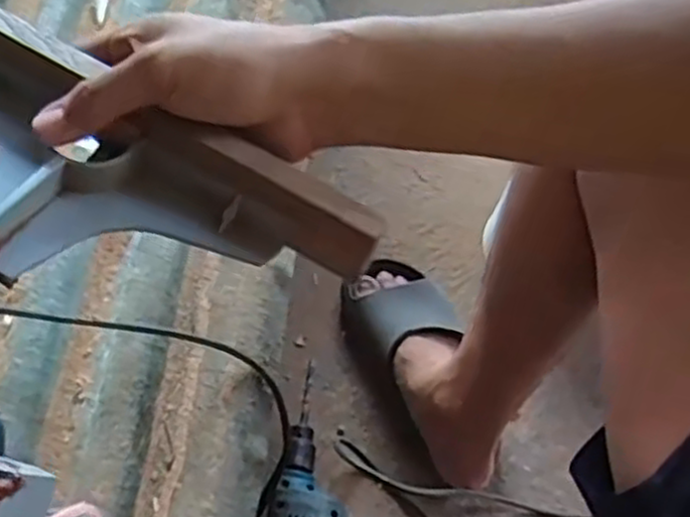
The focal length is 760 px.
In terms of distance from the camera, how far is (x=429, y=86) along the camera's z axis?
37.5 cm

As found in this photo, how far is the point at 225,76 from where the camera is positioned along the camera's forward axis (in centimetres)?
35.2

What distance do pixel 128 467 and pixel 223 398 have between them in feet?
0.32

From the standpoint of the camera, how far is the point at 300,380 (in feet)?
2.79

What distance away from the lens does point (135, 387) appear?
1.992ft

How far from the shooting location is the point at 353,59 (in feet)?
1.19

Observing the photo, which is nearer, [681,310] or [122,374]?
[681,310]

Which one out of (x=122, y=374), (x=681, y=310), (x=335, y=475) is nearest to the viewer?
(x=681, y=310)

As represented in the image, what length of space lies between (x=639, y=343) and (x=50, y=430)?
44.4cm

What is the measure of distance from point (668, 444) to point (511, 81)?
27.6 centimetres

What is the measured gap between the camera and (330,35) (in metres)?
0.36

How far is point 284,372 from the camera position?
2.799 feet

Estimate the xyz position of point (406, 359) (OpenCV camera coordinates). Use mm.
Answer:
(60, 105, 797)

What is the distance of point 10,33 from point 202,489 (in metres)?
0.36

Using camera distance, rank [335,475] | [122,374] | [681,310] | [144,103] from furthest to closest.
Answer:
[335,475] → [122,374] → [681,310] → [144,103]

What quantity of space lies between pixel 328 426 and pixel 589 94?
21.01 inches

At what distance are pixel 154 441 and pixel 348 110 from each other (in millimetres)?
356

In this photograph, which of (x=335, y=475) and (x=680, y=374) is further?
(x=335, y=475)

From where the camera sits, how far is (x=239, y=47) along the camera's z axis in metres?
0.35

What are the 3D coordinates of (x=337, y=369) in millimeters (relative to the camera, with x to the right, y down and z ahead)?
(-11, 126, 864)

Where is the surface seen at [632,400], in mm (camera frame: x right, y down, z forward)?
(188, 95, 536)

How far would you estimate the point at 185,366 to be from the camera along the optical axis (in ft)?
2.12
